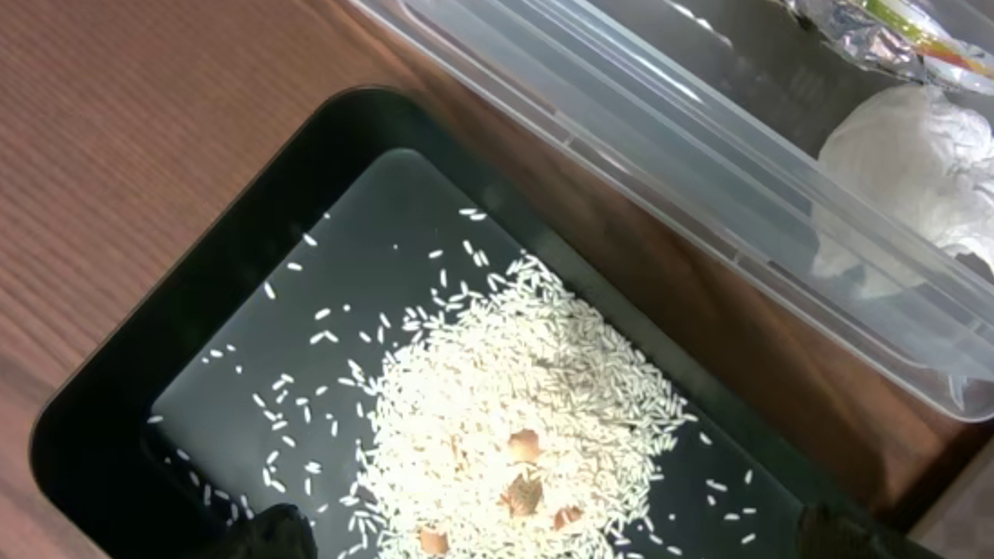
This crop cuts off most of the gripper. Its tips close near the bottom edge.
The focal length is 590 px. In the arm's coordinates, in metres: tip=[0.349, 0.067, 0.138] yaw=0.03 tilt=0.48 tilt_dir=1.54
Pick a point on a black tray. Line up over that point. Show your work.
Black tray: at (370, 144)
Spot straight below the gripper: (536, 420)
Gap right in the picture: about -0.068 m
Gap up in the picture: about 0.110 m
Picture right, in the arm's axes = (cos(yaw), sin(yaw)) = (cos(0.03), sin(0.03)) = (1.000, 0.030)
Picture up, in the arm's axes = (-sin(yaw), cos(yaw)) = (-0.030, 1.000)
Move = gap right * picture right + gap up * picture up = -0.068 * (1.000, 0.030) + 0.110 * (-0.030, 1.000) = (-0.071, 0.108) m
Goal = tip + move = (0.349, 0.067) + (-0.071, 0.108) = (0.278, 0.175) m
Length of the move = sqrt((-0.071)^2 + 0.108^2) = 0.129 m
Lined up to begin with (within 0.02 m)? 0.129 >= 0.02, so no
